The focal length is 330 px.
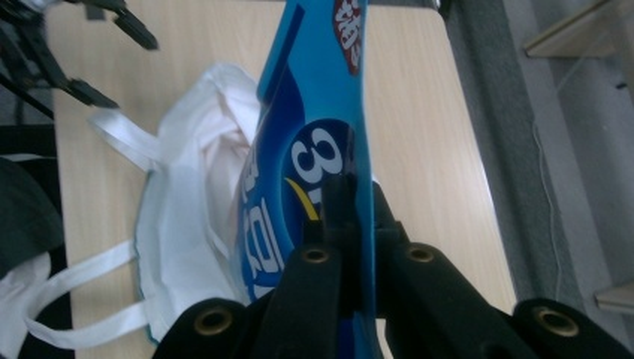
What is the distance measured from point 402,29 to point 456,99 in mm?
153

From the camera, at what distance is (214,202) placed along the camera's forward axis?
0.371 meters

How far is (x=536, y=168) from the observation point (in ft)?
4.769

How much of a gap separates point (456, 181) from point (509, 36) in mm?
1411

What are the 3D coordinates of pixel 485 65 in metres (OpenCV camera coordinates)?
(0.769, -0.521, 1.471)

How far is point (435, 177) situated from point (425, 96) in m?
0.138

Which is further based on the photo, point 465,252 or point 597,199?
point 597,199

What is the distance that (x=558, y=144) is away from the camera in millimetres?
1523

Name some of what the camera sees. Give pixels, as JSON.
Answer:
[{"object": "blue pouch", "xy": [314, 150]}]

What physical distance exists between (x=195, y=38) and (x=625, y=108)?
2.211 m

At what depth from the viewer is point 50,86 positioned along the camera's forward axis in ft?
0.910

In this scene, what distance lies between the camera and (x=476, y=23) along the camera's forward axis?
1.497 m

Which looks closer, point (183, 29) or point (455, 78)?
point (183, 29)

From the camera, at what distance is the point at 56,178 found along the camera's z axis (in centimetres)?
42.3

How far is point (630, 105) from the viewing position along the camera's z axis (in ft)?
5.667

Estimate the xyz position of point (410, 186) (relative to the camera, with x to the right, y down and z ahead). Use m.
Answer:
(0.145, 0.010, 0.501)

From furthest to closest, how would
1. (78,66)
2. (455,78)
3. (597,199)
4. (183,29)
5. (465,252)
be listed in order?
1. (597,199)
2. (455,78)
3. (465,252)
4. (183,29)
5. (78,66)

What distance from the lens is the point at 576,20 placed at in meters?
1.325
